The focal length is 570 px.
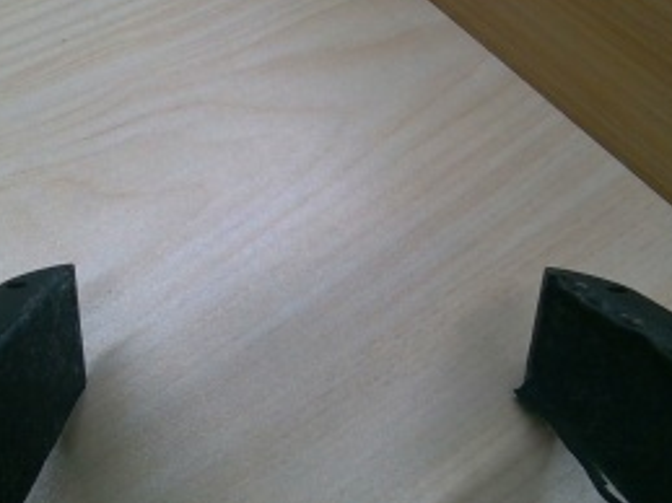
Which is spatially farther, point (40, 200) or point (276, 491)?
point (40, 200)

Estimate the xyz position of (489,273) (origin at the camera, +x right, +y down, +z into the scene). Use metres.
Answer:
(0.030, 0.005, 0.117)

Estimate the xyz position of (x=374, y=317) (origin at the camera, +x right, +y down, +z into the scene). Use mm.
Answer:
(7, 13, 109)

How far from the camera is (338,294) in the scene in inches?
4.36

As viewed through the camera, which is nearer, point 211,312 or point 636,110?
point 211,312

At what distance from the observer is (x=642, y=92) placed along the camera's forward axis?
12.3cm

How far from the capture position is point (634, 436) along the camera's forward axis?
0.252 feet

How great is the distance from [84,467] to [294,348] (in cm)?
4.2

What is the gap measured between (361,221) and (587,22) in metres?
0.062

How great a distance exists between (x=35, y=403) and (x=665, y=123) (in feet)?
0.413

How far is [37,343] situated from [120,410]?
0.029 meters

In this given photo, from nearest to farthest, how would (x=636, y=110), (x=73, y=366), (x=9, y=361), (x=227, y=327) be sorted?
(x=9, y=361) → (x=73, y=366) → (x=227, y=327) → (x=636, y=110)

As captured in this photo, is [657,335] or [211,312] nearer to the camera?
[657,335]

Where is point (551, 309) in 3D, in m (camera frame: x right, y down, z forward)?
(0.033, 0.009, 0.091)

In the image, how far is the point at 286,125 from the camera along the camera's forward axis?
0.131 m

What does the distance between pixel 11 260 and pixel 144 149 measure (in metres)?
0.037

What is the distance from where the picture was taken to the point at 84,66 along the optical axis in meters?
0.133

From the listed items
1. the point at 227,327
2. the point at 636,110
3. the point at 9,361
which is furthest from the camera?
the point at 636,110

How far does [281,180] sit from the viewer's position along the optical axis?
0.123 metres

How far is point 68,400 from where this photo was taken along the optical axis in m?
0.086

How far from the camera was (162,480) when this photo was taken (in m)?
0.090

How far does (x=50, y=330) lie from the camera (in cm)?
7.3

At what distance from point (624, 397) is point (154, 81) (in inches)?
4.54
